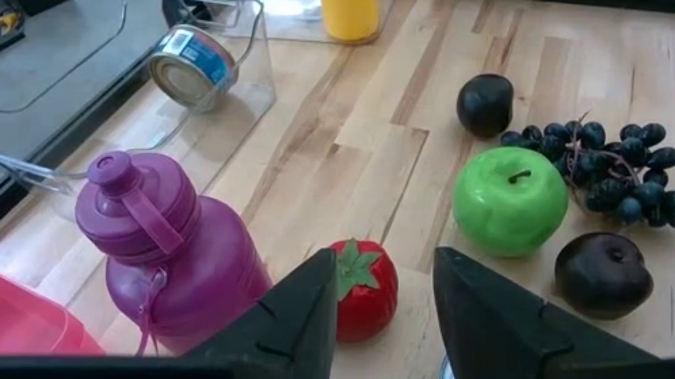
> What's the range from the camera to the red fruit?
281 millimetres.
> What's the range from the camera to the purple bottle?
198 millimetres.
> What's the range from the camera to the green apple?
300 millimetres.
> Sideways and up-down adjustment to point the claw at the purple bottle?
Left by 82 millimetres / down by 52 millimetres.
